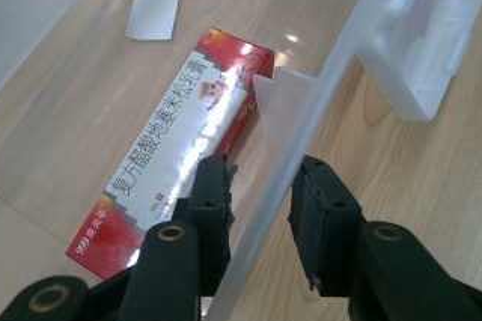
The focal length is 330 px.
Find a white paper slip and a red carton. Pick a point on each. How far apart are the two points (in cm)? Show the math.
White paper slip: pixel (152, 14), depth ≈ 22.3 cm
Red carton: pixel (195, 125), depth ≈ 16.4 cm
Difference in the image plane ≈ 9.0 cm
Depth difference = 22.3 − 16.4 = 5.9 cm
Distance = √(difference in the image plane² + depth difference²) = √(9.0² + 5.9²) = 10.8 cm
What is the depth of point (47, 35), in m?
0.231
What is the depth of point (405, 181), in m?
0.167
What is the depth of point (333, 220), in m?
0.074
